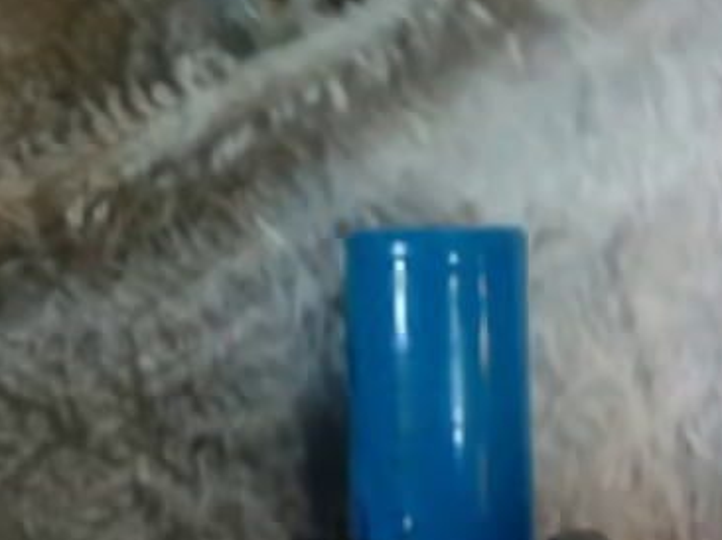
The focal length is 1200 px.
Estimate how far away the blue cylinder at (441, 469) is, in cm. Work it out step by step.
Physical span ≈ 1.5 cm
Opposite edges: (352, 472), (531, 467)
Apparent span = √((531 − 352)² + (472 − 467)²) = 179 px
Distance from the camera = focal length × physical span / apparent span = 1200 × 1.5 / 179 = 10.1 cm
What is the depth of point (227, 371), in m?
0.124
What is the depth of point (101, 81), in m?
0.119
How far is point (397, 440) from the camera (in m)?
0.096
